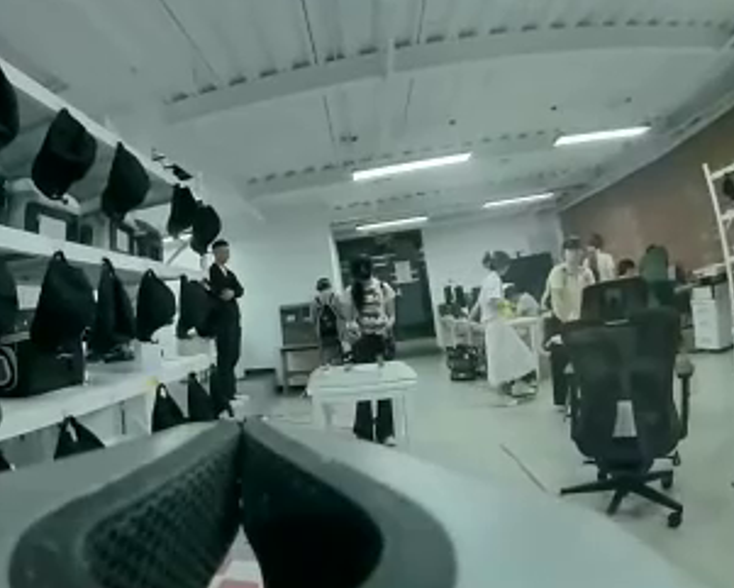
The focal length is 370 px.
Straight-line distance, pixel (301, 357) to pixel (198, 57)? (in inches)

Just about 156 inches.

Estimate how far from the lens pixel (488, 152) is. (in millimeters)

Its depth is about 4387 millimeters.

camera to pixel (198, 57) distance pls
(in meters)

Close to 1.90 meters.

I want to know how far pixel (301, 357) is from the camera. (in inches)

Depth: 198 inches.

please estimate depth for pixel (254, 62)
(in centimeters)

Pixel (254, 62) sits about 212 centimeters away.

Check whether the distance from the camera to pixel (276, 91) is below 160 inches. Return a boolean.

true

